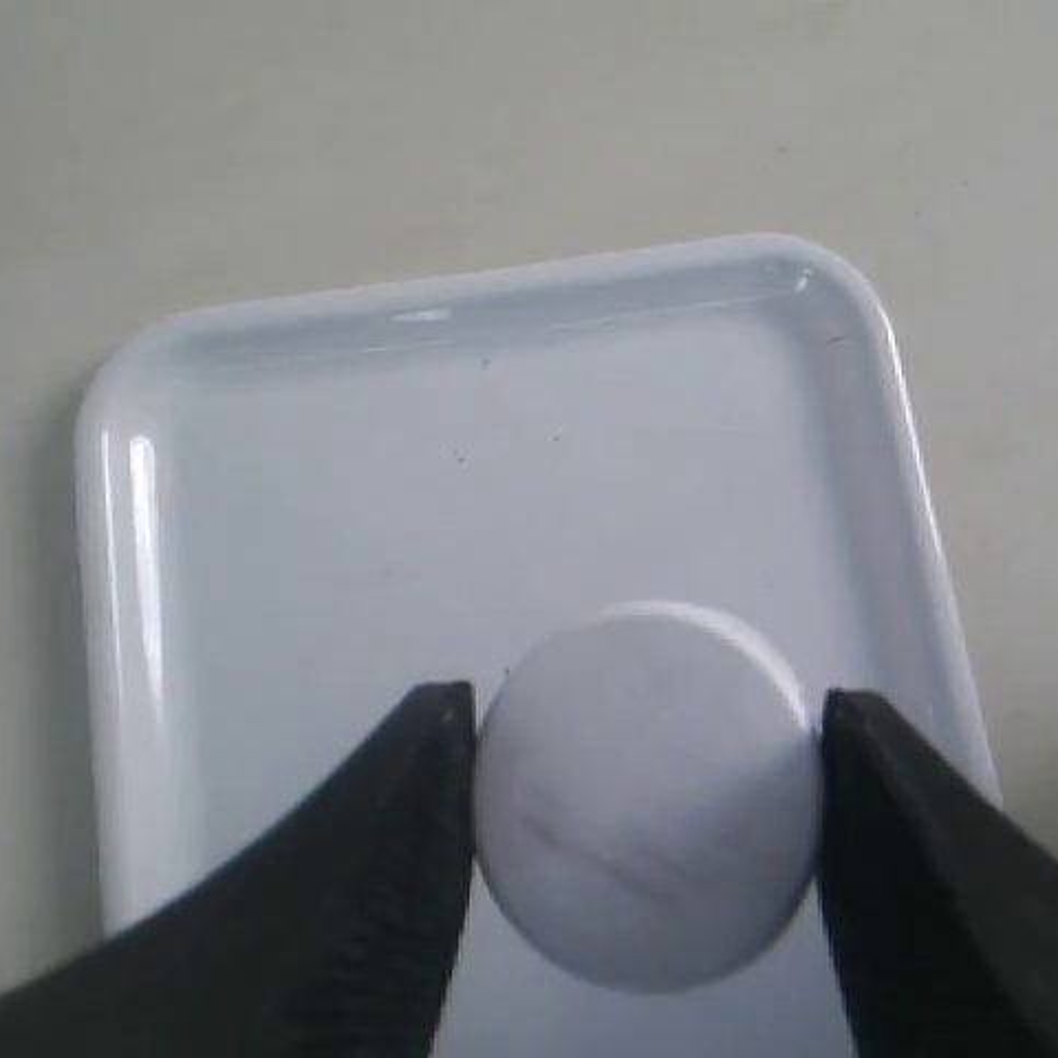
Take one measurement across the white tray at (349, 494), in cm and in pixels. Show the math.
Real size ≈ 20.7 cm
Edges: (90, 629), (926, 502)
Apparent size = √((926 − 90)² + (629 − 502)²) = 846 px
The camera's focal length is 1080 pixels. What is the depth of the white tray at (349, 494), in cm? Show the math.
Depth = focal length × real size / apparent size = 1080 × 20.7 / 846 = 26.4 cm
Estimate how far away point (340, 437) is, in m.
0.282
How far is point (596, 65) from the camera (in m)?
0.309
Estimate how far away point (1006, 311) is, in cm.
27.8
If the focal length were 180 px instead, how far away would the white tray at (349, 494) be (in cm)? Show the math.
Depth = focal length × real size / apparent size = 180 × 20.7 / 846 = 4.4 cm
